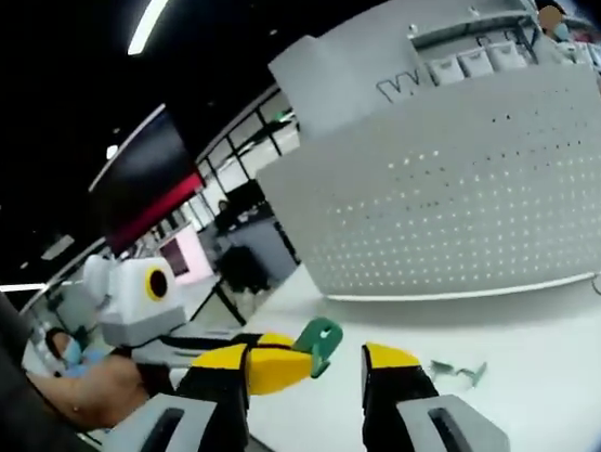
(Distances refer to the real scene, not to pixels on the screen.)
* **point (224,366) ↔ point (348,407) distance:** 32 cm
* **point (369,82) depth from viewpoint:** 223 cm
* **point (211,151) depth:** 485 cm
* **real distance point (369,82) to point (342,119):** 59 cm
